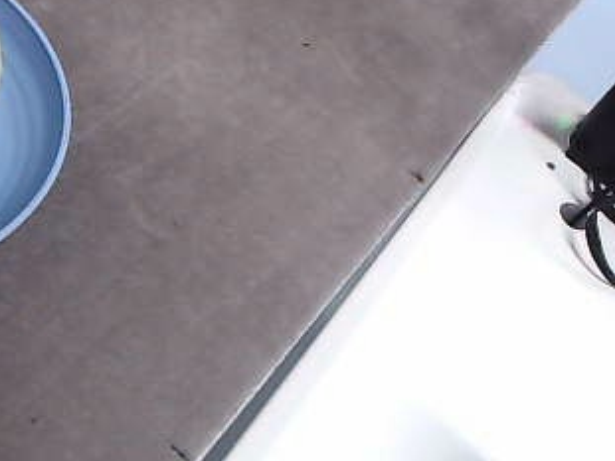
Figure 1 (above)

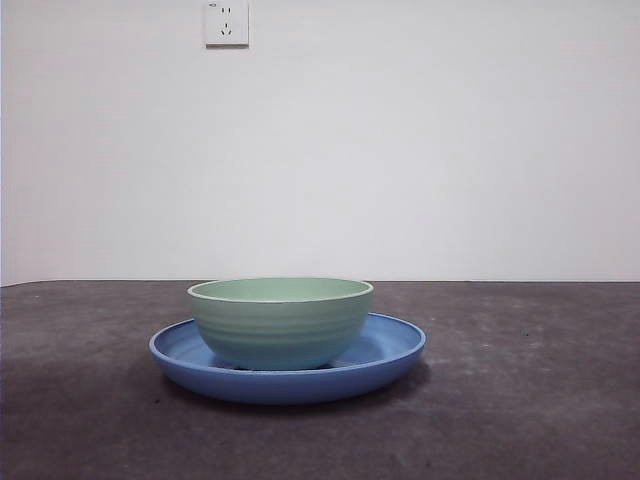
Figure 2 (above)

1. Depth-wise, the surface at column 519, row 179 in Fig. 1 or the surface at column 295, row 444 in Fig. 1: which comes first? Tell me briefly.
The surface at column 295, row 444 in Fig. 1 is the nearer one.
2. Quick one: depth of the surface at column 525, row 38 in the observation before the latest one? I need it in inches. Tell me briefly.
Close to 24.6 inches.
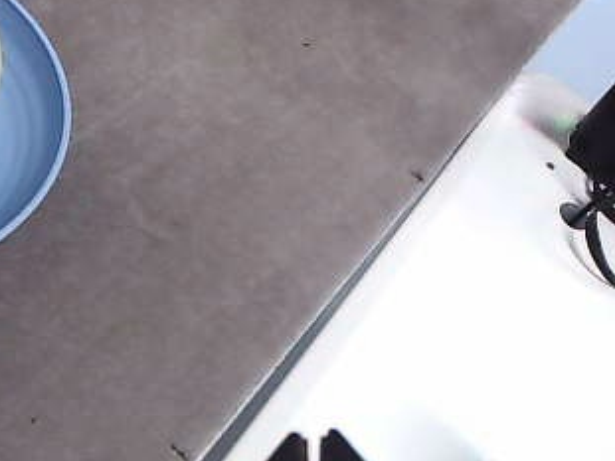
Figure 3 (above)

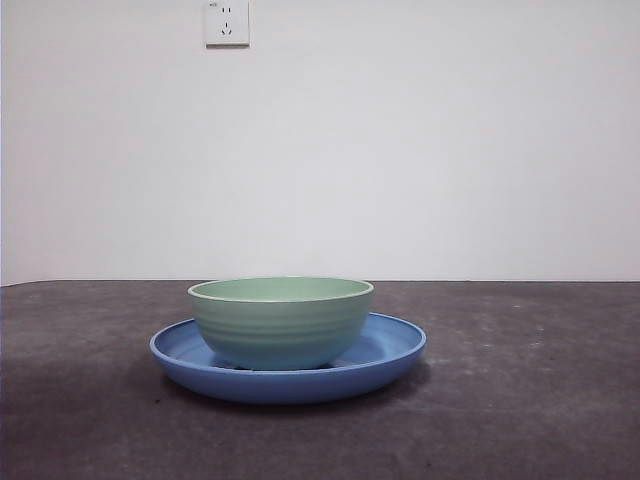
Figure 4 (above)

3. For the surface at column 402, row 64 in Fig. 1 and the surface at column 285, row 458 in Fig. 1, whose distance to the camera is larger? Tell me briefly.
Farther: the surface at column 402, row 64 in Fig. 1
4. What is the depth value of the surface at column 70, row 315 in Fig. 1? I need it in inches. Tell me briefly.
Estimated at 15.3 inches.
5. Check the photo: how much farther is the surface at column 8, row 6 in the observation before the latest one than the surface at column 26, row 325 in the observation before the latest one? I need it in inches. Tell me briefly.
Approximately 2.7 inches.
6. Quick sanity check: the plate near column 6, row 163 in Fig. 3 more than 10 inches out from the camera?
Yes.
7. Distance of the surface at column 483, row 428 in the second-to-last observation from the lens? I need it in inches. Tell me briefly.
The camera is 17.3 inches from the surface at column 483, row 428 in the second-to-last observation.
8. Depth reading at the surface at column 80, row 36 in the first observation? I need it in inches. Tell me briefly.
18.7 inches, roughly.
